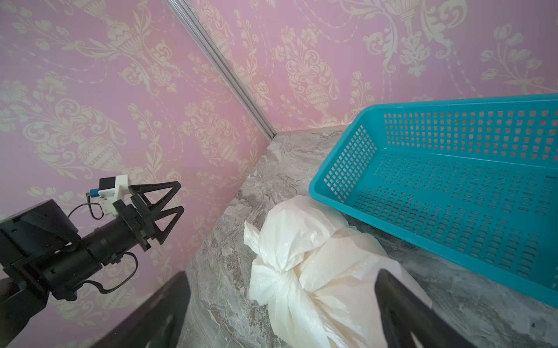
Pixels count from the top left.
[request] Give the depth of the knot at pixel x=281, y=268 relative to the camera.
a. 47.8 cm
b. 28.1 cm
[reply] b
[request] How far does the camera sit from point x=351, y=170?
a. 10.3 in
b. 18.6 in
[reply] b
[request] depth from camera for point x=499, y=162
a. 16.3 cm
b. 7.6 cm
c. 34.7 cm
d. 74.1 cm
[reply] c
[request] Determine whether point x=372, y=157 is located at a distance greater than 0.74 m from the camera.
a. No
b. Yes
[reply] a
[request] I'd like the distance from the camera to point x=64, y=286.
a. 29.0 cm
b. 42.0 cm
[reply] a
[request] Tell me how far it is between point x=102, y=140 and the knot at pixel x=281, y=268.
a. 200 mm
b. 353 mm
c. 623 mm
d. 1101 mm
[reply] c
